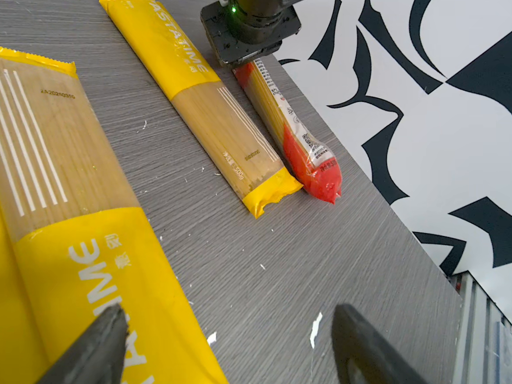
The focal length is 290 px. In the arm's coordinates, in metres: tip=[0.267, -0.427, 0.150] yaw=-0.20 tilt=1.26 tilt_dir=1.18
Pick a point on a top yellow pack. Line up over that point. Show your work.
Top yellow pack: at (247, 160)
Where the gripper would land: (139, 368)
Error right in the picture ≈ 0.091 m
Error up in the picture ≈ 0.185 m
Picture right, in the arm's axes = (cos(yaw), sin(yaw)) = (cos(-0.20), sin(-0.20)) = (0.980, -0.199)
Picture up, in the arm's axes = (-sin(yaw), cos(yaw)) = (0.199, 0.980)
Move = error right × picture right + error up × picture up = 0.091 × (0.980, -0.199) + 0.185 × (0.199, 0.980) = (0.126, 0.163) m
Target = tip + move = (0.267, -0.427) + (0.126, 0.163) = (0.393, -0.264) m
Distance to move = √(0.126² + 0.163²) = 0.206 m
Lined up already (within 0.02 m)? 0.206 ≥ 0.02, so no
